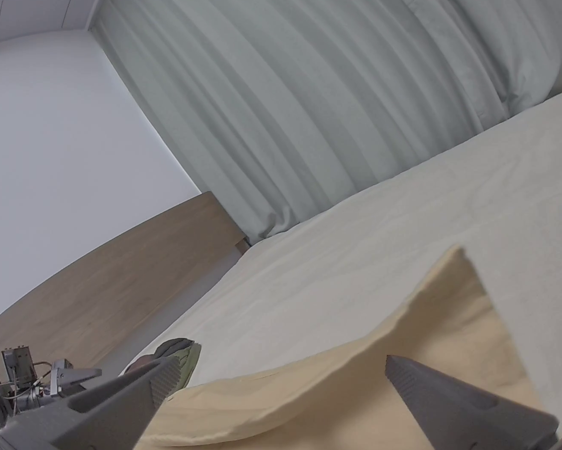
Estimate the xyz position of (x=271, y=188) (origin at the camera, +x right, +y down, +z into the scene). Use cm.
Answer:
(-5.2, -20.3, 123.2)

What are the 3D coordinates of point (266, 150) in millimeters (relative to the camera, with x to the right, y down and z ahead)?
(-73, -388, 1141)

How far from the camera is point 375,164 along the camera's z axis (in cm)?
92.5

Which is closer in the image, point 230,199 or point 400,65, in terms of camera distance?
point 400,65

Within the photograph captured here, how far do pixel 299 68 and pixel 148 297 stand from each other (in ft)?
4.010

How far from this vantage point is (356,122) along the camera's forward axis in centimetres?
88.7

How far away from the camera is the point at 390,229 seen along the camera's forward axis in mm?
454

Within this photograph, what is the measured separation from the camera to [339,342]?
246 mm

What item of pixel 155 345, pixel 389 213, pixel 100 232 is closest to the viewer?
pixel 389 213

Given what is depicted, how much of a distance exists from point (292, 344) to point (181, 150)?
133.8cm

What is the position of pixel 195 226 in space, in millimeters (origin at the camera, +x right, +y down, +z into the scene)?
(-487, 6, 1219)

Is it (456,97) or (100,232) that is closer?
(456,97)

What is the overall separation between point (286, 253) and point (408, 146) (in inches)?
26.36

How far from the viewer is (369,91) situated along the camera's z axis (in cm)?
80.9

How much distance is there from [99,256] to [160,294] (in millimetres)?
334

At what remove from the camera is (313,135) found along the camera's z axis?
100.3cm

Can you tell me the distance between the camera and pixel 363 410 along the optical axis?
0.436 feet

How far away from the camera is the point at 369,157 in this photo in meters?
0.921

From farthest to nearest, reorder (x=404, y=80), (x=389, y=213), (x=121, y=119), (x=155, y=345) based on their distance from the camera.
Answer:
(x=121, y=119), (x=404, y=80), (x=155, y=345), (x=389, y=213)

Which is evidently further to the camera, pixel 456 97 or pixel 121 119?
pixel 121 119

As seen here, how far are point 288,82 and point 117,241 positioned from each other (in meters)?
1.081

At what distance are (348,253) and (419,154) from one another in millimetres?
649

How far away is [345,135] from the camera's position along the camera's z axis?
0.939 m
